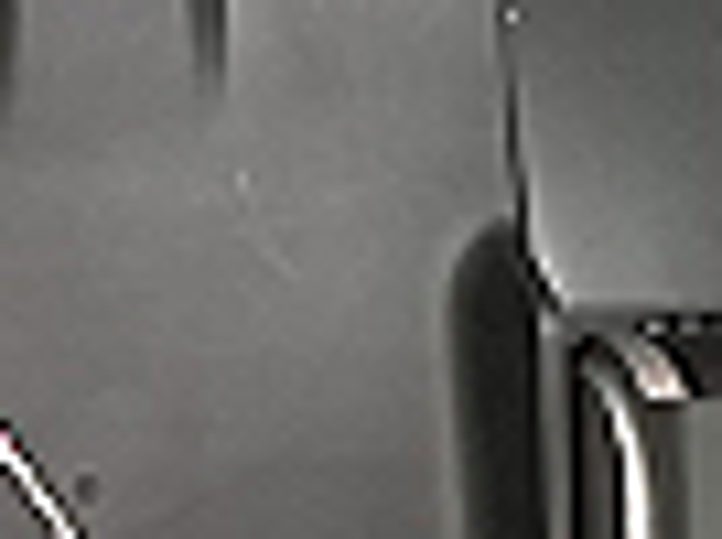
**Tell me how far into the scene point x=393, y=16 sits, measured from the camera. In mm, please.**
452

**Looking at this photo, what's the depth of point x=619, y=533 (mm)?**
340

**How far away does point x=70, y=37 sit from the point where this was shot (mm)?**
427

